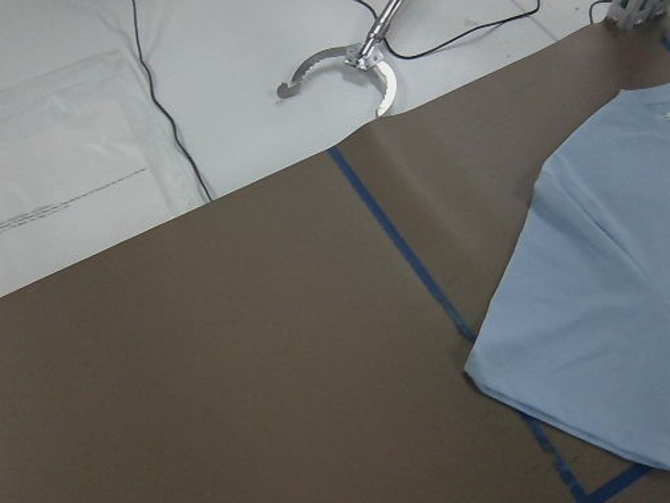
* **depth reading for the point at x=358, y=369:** 52.0 centimetres
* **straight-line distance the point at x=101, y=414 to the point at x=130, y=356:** 5.4 centimetres
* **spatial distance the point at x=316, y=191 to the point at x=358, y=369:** 19.0 centimetres
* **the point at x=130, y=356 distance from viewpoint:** 52.5 centimetres
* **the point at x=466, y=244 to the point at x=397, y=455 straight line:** 20.8 centimetres
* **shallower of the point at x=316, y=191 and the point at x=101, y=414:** the point at x=101, y=414
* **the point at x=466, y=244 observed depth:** 58.3 centimetres
